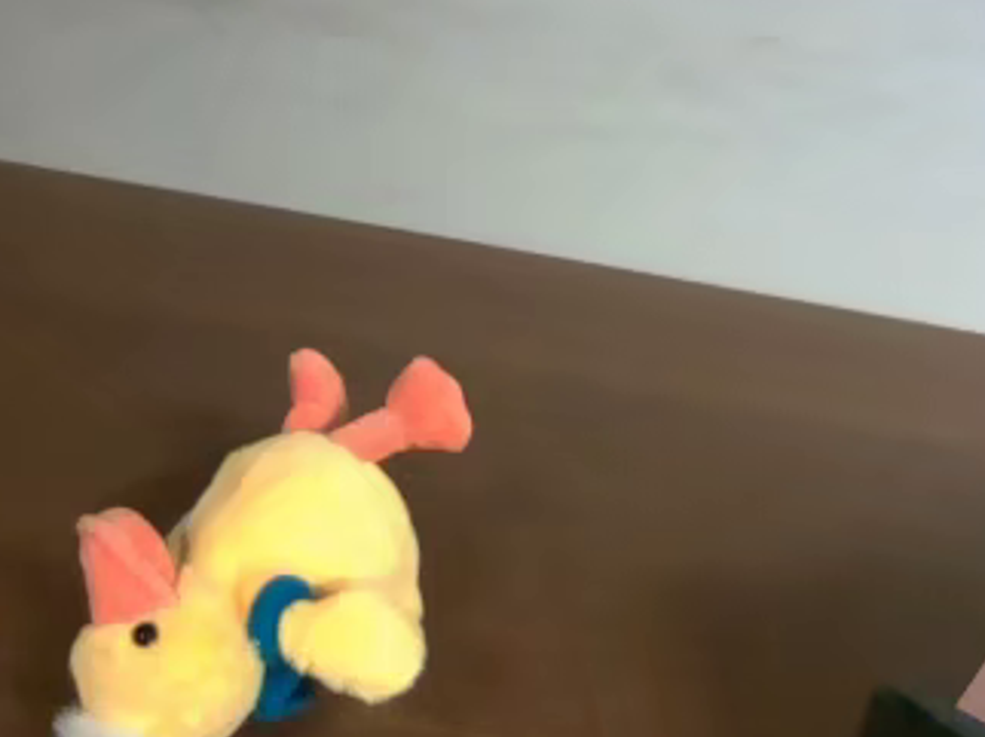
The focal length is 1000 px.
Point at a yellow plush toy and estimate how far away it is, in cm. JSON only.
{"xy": [255, 607], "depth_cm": 26.7}
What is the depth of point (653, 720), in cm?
31.1
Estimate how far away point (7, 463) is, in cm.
37.1
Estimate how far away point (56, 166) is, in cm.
61.4
